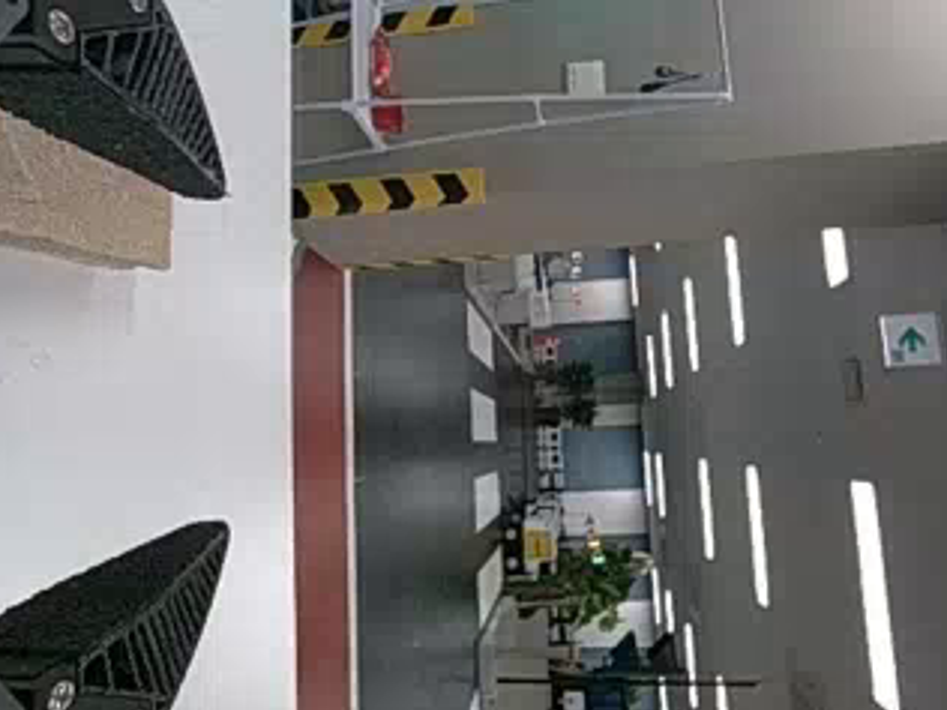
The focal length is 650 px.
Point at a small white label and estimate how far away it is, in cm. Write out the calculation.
Location: (909, 331)
Edges: (884, 342), (943, 338)
Size in pixels = sqrt((943 - 884)^2 + (342 - 338)^2) = 59 px
True size: about 24.3 cm
Depth = focal length * true size / size in pixels = 650 * 24.3 / 59 = 267.7 cm
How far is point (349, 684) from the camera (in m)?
2.824
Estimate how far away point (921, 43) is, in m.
2.056
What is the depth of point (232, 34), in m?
0.531
